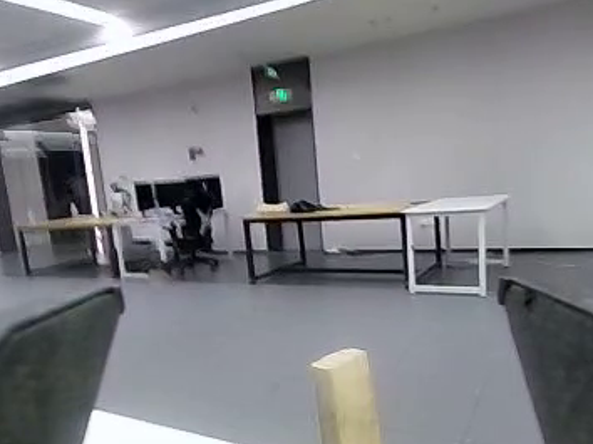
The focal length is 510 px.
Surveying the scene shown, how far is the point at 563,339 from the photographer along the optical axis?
0.073 meters

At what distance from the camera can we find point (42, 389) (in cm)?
7.3

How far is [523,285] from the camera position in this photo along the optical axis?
8.9cm

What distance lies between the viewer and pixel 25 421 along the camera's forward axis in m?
0.069

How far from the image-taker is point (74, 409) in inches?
3.15

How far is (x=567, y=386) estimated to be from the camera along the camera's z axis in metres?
0.073

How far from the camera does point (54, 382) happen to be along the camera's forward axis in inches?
2.96
